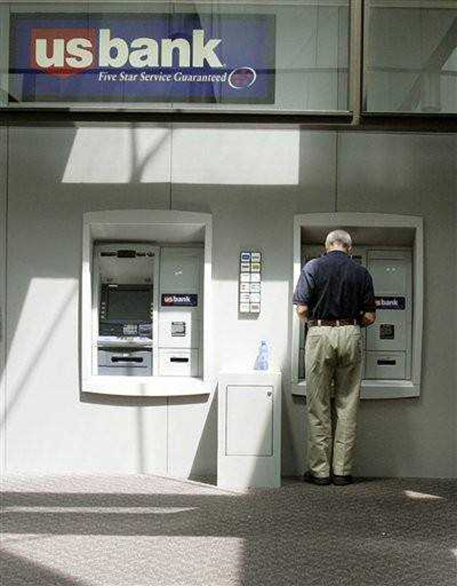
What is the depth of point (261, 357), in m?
7.16
